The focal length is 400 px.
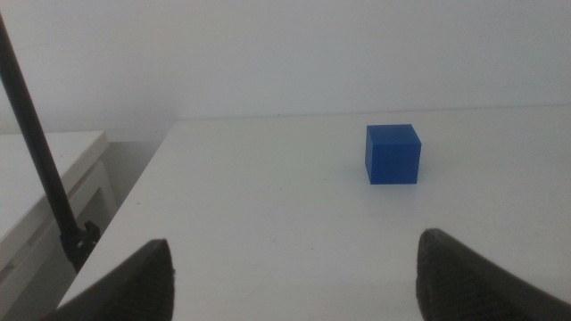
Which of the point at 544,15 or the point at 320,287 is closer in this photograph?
the point at 320,287

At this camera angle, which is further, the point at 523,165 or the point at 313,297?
the point at 523,165

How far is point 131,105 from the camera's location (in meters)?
0.65

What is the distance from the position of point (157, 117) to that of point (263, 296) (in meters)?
0.42

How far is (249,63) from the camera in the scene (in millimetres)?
608

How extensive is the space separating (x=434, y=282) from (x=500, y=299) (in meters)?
0.03

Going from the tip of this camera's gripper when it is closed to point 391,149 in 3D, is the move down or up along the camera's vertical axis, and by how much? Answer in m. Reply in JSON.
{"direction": "up", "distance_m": 0.044}

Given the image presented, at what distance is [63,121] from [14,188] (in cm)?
20.7

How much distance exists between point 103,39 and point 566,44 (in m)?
0.67

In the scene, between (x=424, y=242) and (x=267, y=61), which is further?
(x=267, y=61)

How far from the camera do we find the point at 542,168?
0.47 metres

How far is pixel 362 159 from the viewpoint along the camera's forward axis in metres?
0.51

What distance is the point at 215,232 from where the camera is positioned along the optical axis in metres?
0.40

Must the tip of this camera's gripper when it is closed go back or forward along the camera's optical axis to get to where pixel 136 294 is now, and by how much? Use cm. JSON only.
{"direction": "back", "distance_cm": 2.5}

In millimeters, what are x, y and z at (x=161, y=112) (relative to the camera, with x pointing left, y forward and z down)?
(200, 653, -77)

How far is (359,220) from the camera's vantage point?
405 mm

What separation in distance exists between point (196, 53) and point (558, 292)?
521 mm

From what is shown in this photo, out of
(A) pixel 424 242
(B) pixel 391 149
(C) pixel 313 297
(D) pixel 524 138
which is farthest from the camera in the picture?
(D) pixel 524 138

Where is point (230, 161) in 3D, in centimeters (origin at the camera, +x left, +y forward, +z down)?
(7.2, 53.0, 0.1)

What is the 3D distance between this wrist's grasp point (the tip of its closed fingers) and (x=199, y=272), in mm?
257

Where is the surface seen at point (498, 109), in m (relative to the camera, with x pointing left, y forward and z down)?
(-0.330, 0.629, -0.080)

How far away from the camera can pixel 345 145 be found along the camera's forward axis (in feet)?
1.81

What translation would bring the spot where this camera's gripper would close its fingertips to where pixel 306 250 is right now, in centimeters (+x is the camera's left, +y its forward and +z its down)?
(-1.6, 25.2, 5.1)

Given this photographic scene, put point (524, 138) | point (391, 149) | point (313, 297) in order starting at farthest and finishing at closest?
point (524, 138) > point (391, 149) > point (313, 297)

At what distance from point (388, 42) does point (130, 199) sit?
1.344 feet

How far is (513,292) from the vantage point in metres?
0.08

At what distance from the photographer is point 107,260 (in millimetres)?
378
